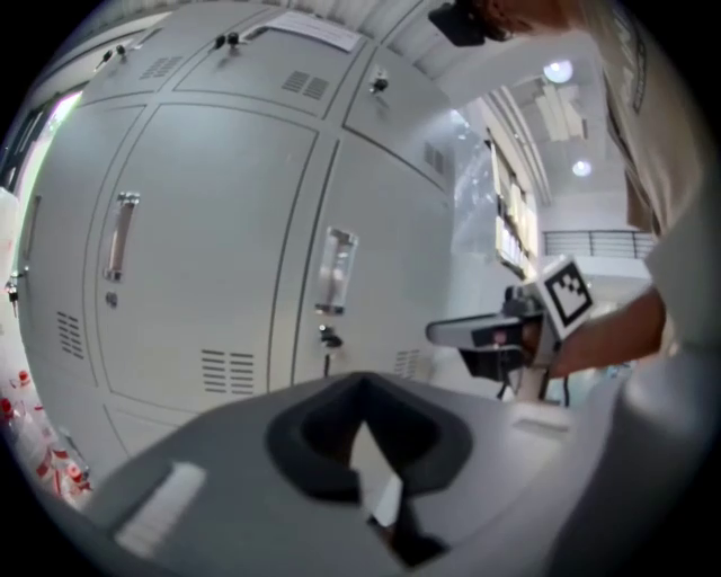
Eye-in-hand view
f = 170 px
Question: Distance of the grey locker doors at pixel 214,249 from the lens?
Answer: about 151 mm

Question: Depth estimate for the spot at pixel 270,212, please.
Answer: about 177 mm

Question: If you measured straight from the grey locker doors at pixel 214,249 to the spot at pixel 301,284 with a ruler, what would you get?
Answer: about 110 mm

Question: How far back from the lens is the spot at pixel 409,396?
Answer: about 68 mm

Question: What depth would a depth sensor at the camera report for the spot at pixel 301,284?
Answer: about 203 mm

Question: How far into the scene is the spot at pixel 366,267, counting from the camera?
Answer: about 245 mm

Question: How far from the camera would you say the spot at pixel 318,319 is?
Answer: about 217 mm

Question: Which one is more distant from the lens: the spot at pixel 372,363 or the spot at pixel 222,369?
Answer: the spot at pixel 372,363

